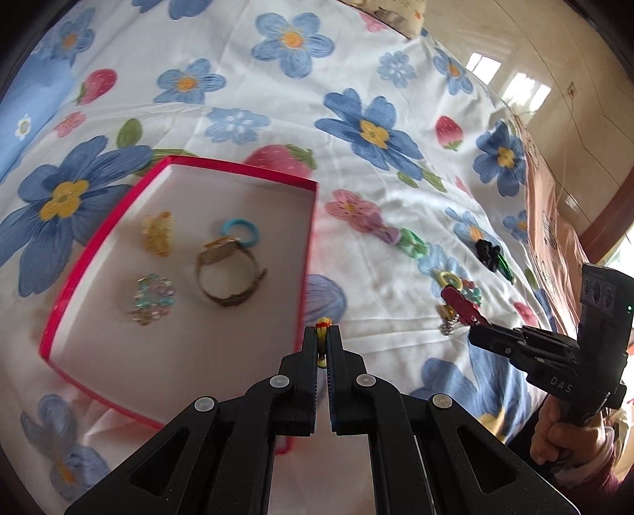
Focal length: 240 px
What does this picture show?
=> Two black grippers, one of them held by a person's hand, are picking up small accessories over a flower-patterned sheet, beside a shallow tray with a few items already in it.
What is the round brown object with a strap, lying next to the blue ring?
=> It is a wristwatch.
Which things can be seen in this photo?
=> A shallow tray holding a watch and small accessories, other small accessories on a floral sheet, two black grippers and a person's hand are in view.
how far away is the spot at <158, 262> from the camera in this shot
Measure in m.
=> approx. 0.207 m
